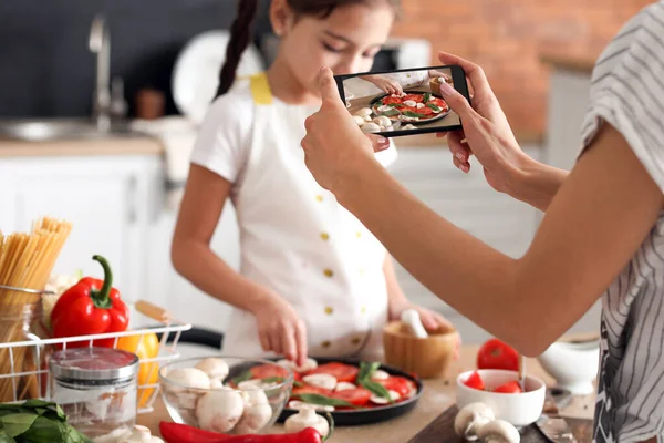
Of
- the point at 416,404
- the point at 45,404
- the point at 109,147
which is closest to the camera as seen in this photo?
the point at 45,404

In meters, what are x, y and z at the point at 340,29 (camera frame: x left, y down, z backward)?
(-0.01, -0.32, -1.61)

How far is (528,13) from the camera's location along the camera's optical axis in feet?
14.1

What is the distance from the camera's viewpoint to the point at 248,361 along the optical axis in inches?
54.6

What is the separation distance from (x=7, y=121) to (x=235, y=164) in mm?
2407

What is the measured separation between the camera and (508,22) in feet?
14.1

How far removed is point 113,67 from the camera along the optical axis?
3.97 m

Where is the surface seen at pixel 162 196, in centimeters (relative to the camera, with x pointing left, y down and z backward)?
(61, -9, -344)

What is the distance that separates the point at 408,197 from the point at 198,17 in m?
3.29

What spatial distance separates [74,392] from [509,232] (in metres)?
2.86

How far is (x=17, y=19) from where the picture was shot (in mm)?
3820

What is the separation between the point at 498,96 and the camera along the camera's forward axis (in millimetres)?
4336

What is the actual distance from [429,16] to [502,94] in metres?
0.49

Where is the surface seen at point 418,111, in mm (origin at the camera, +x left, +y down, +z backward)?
(-102, -129, -1133)

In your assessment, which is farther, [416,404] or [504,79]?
[504,79]

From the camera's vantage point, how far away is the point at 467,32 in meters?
4.24

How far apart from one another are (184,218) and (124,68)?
2.43m

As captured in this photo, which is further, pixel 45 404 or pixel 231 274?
pixel 231 274

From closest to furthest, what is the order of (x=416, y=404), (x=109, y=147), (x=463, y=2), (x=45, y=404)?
(x=45, y=404) → (x=416, y=404) → (x=109, y=147) → (x=463, y=2)

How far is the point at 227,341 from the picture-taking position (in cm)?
181

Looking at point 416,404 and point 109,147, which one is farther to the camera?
point 109,147

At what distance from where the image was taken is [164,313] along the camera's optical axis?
1.41 m

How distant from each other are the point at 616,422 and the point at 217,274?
853 mm
